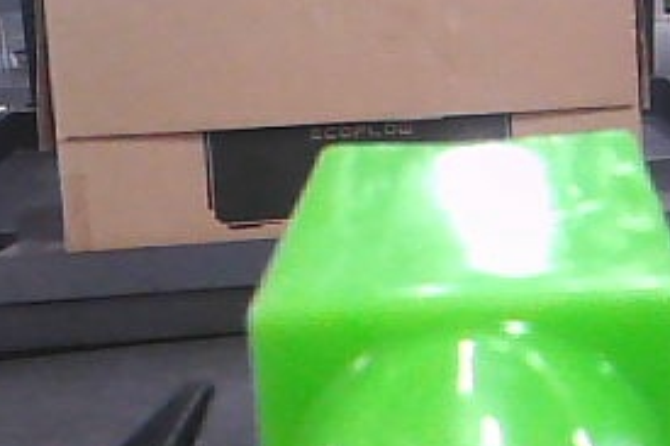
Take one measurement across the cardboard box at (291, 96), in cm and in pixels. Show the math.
Physical size ~ 44.5 cm
Endpoints: (52, 112), (638, 75)
Apparent size = sqrt((638 - 52)**2 + (112 - 75)**2) = 587 px
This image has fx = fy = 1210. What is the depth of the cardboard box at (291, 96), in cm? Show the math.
Depth = focal length * physical size / apparent size = 1210 * 44.5 / 587 = 91.7 cm
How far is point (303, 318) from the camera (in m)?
0.092
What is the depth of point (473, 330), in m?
0.090
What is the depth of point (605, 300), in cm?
9.1
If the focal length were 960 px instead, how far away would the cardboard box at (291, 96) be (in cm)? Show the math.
Depth = focal length * physical size / apparent size = 960 * 44.5 / 587 = 72.8 cm
